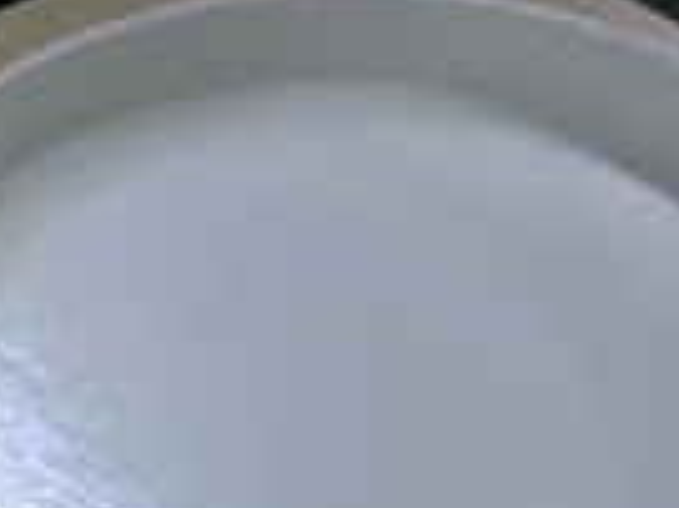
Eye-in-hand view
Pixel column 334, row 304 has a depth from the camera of 0.09 m.
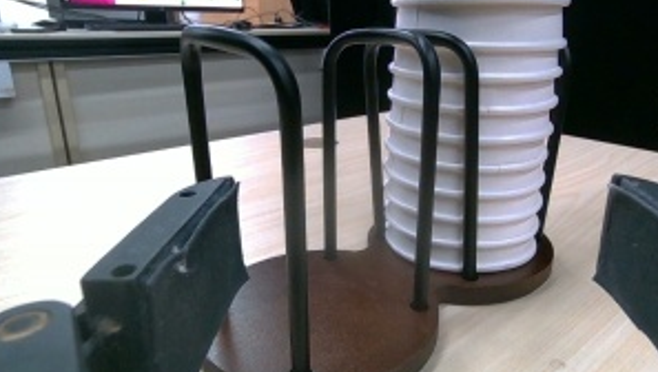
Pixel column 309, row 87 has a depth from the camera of 1.73 m.
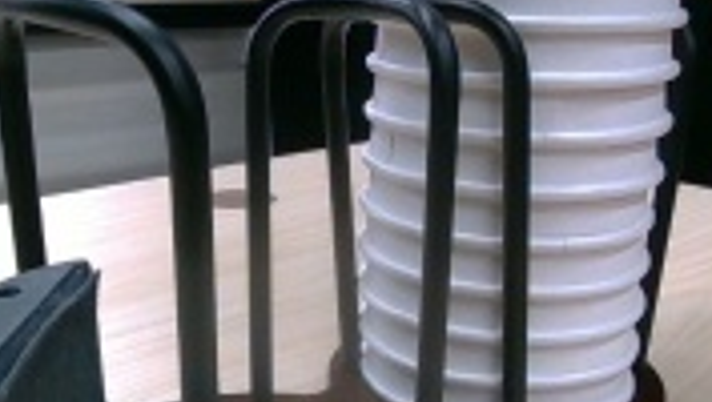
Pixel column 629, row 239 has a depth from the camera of 0.24 m.
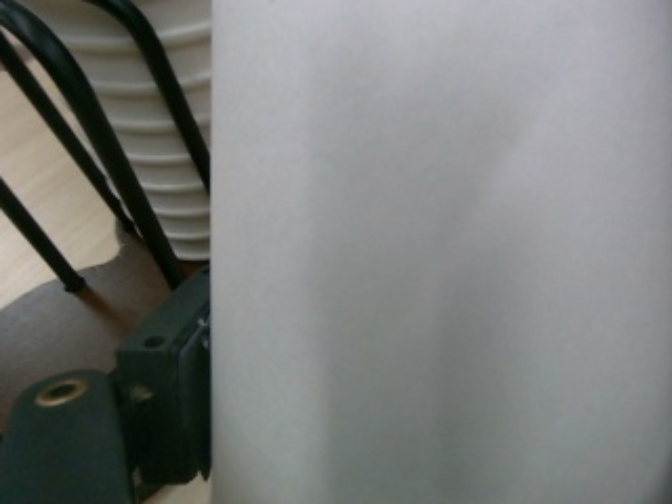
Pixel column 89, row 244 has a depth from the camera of 0.24 m.
